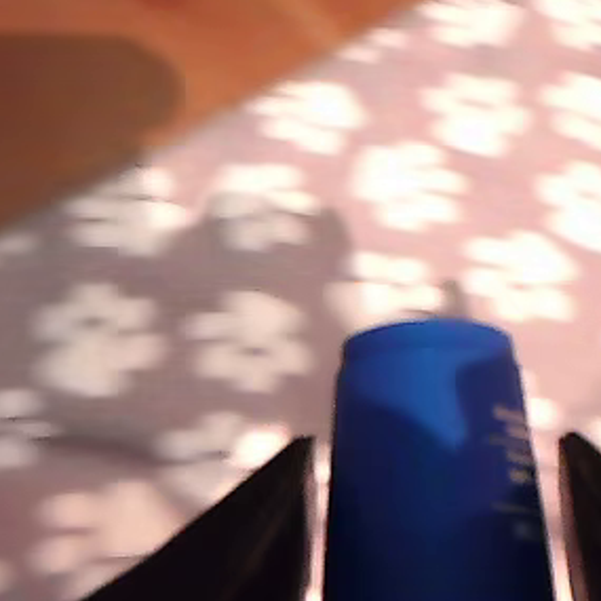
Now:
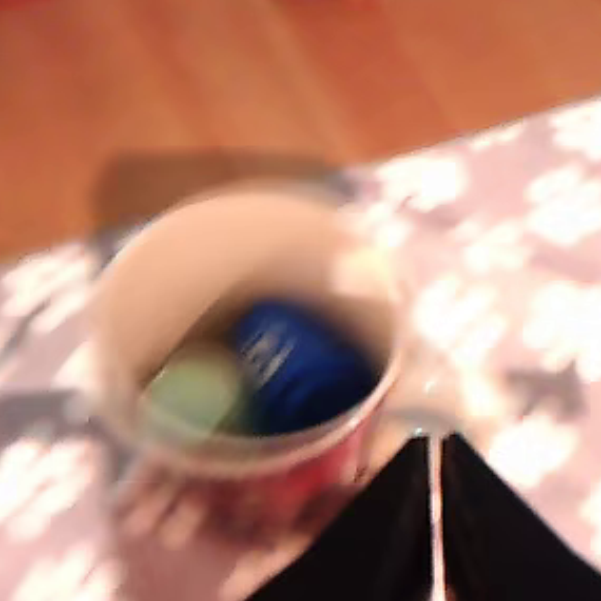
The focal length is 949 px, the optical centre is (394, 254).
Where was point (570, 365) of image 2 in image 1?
hidden
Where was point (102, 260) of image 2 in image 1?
out of view
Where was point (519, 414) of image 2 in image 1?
out of view
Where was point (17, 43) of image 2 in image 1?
out of view
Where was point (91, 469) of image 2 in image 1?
out of view
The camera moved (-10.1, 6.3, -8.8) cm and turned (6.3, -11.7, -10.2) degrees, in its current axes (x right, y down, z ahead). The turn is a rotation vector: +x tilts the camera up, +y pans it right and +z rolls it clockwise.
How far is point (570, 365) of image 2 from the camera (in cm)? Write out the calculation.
In image 1: hidden, so can't triangulate
Estimated depth ~ 32.6 cm
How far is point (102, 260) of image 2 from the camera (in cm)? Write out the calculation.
In image 1: out of view, so can't triangulate
Estimated depth ~ 34.3 cm
